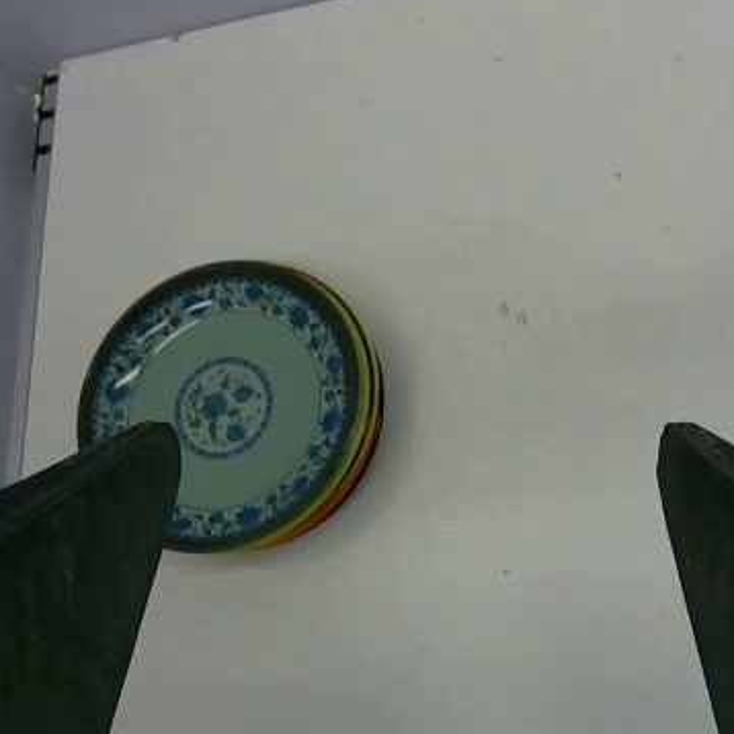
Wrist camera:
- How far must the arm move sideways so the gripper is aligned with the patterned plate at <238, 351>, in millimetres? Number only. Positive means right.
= -102
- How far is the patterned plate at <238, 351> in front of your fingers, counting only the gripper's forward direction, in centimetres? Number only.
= 18.2
